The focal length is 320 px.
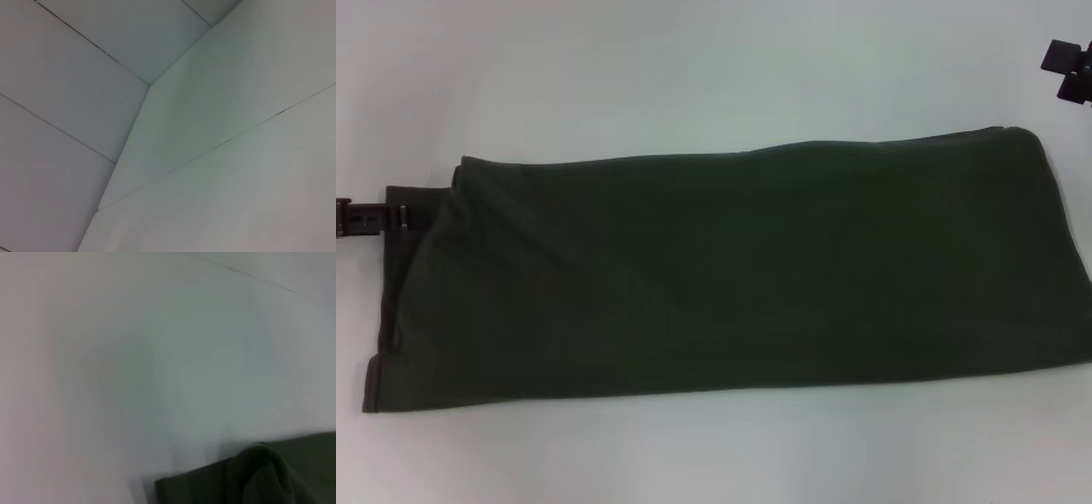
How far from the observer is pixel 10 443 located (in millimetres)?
183

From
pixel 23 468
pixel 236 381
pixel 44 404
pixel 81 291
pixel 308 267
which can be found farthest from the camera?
pixel 308 267

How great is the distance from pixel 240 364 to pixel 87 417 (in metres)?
0.197

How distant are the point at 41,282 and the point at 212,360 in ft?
0.566

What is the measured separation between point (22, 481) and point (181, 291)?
265mm

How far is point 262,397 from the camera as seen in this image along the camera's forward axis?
0.343 m

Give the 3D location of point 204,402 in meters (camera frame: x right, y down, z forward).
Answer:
(0.036, 0.020, 0.288)

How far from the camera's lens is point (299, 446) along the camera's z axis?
0.329 meters

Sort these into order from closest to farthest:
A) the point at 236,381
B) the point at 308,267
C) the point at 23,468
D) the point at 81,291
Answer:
the point at 23,468
the point at 81,291
the point at 236,381
the point at 308,267

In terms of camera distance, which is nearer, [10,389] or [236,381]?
[10,389]

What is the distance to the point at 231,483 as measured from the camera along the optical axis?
0.253 metres

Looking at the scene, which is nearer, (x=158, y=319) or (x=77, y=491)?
(x=77, y=491)

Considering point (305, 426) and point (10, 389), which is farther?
point (305, 426)

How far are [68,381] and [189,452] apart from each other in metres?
0.106

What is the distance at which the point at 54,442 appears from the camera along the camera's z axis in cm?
19.6

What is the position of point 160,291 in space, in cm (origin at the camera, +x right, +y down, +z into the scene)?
(-0.5, -9.4, 34.1)

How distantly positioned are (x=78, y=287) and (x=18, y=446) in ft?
0.497

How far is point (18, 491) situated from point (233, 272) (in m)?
0.413

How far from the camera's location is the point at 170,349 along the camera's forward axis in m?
0.301

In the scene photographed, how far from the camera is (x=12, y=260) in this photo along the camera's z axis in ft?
0.842

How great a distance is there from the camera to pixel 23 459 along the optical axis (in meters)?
0.182

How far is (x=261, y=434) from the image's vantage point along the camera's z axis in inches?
12.18

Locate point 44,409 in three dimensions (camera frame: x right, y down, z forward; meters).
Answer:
(-0.076, 0.019, 0.204)
